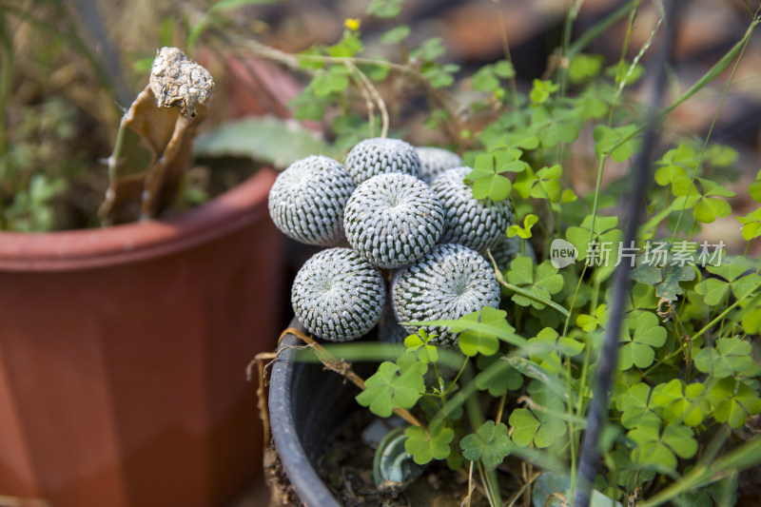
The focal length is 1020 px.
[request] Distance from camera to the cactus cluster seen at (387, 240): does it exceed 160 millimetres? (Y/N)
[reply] Y
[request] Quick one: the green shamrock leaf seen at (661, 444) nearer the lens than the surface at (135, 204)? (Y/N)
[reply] Y
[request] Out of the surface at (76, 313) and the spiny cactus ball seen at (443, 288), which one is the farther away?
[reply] the surface at (76, 313)
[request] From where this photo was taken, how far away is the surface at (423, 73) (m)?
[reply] Roughly 0.379 metres.
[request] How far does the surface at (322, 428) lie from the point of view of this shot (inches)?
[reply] The depth is 13.3 inches.
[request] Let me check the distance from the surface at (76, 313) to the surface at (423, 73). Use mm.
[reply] Straight line: 162 millimetres.
